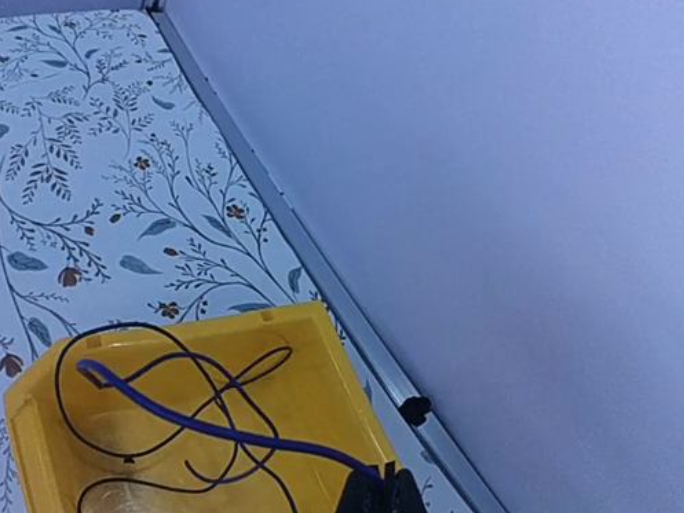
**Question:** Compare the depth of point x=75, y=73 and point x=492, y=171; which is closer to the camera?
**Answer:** Point x=492, y=171, I think.

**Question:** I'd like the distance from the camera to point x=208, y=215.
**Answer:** It's about 14.4 in away.

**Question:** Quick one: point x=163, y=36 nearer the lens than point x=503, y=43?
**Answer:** no

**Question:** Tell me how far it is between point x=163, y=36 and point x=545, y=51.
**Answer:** About 18.7 in apart.

